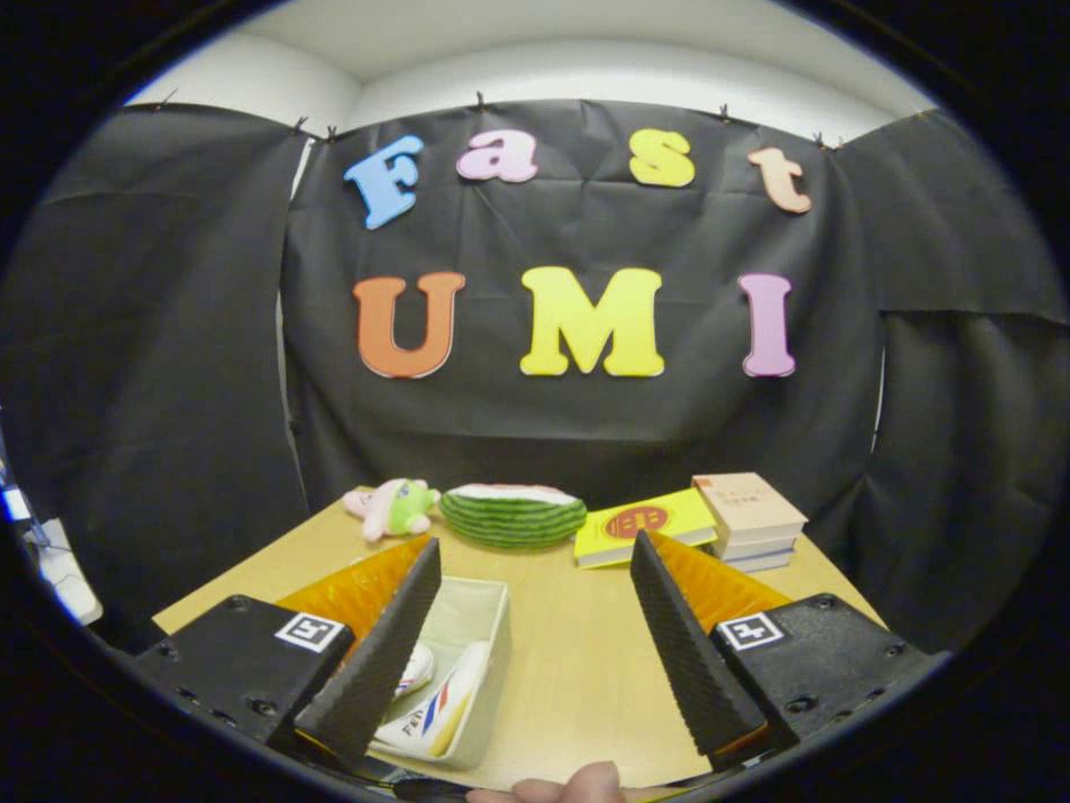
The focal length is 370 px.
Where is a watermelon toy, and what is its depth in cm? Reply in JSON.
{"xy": [503, 515], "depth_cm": 65.1}
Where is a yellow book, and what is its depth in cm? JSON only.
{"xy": [676, 515], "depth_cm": 64.1}
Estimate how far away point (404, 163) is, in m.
0.973
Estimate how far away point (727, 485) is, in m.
0.707
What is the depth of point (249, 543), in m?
0.816
